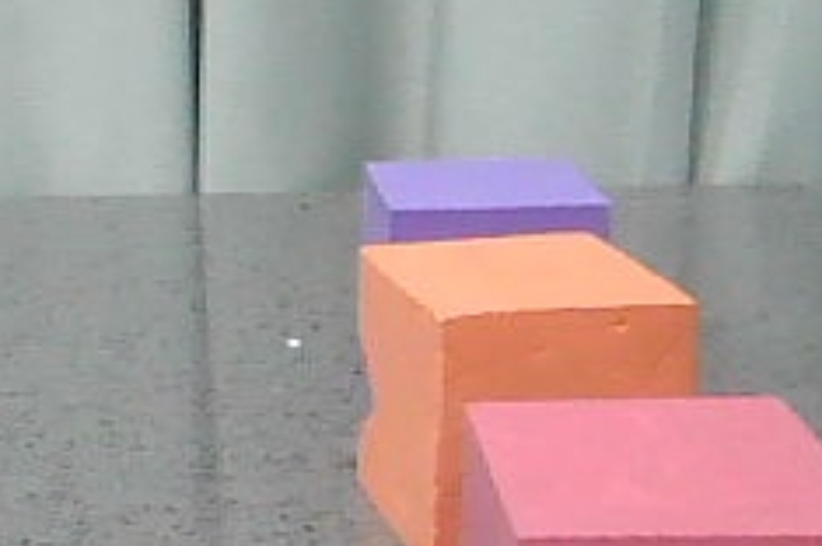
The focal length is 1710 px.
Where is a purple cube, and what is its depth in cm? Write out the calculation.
Location: (414, 197)
Edges: (365, 199), (610, 199)
Apparent span = 610 - 365 = 245 px
True span ~ 6.8 cm
Depth = focal length * true span / apparent span = 1710 * 6.8 / 245 = 47.5 cm
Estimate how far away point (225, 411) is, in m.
0.48
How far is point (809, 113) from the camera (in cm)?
74.0
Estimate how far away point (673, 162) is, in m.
0.74
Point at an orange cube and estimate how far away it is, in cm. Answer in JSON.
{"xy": [508, 313], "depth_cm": 36.1}
